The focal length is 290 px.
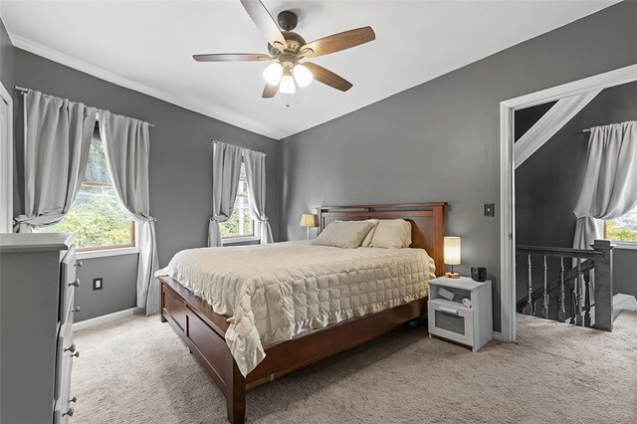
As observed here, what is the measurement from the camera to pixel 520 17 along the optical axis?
7.76ft

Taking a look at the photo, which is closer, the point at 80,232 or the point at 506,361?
the point at 506,361

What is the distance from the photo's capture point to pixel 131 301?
11.8 feet

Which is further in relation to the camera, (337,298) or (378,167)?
(378,167)

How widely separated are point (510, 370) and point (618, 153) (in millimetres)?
3805

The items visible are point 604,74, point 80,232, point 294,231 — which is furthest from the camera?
point 294,231

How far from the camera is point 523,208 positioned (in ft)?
14.3

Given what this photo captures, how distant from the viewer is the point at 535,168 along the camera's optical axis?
14.6 ft

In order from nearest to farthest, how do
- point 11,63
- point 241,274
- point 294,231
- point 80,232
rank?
point 241,274 → point 11,63 → point 80,232 → point 294,231

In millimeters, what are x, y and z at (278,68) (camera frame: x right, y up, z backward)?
(-317, 1132, -2252)

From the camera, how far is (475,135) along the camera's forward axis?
9.82 feet

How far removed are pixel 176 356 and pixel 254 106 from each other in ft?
10.9

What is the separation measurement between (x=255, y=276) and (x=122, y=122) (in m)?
2.98

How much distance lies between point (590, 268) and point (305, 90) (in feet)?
13.6

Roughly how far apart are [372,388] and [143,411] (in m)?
1.48

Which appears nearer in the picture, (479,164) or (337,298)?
(337,298)

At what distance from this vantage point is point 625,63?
7.11 ft

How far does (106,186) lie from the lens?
3.48 meters

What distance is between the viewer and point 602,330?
2.98 m

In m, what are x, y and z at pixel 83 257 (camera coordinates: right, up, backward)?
(-2.63, -0.51, -3.20)

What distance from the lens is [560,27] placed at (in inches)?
97.0

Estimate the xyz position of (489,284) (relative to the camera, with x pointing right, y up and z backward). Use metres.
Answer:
(1.65, -0.70, -2.77)

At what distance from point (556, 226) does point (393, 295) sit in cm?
355
